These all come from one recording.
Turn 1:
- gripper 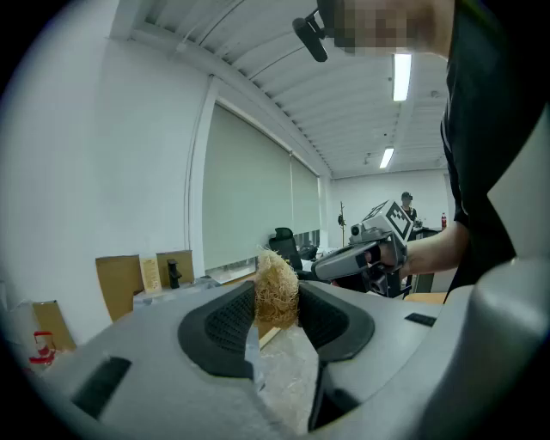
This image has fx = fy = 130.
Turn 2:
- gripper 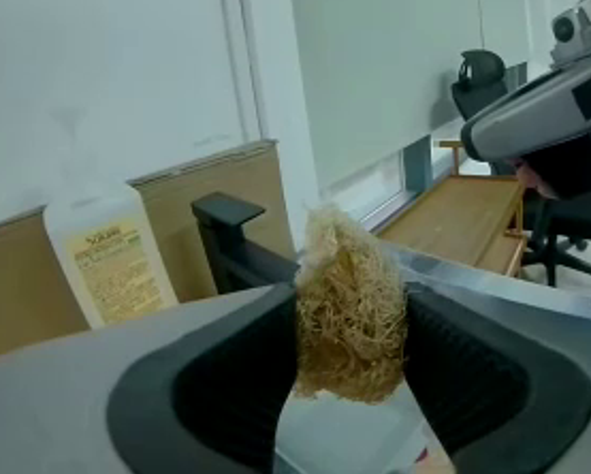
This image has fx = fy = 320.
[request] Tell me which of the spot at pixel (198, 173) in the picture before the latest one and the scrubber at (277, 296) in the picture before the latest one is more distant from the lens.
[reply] the spot at pixel (198, 173) in the picture before the latest one
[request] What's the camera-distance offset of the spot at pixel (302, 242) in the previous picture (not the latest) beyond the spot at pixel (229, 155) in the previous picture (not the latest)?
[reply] 1.57 m
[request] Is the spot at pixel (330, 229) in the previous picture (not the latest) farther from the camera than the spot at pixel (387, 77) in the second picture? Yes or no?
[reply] yes
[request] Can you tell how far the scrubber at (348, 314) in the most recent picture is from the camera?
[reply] 0.10 m
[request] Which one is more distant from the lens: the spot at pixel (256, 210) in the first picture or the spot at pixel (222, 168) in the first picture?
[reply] the spot at pixel (256, 210) in the first picture
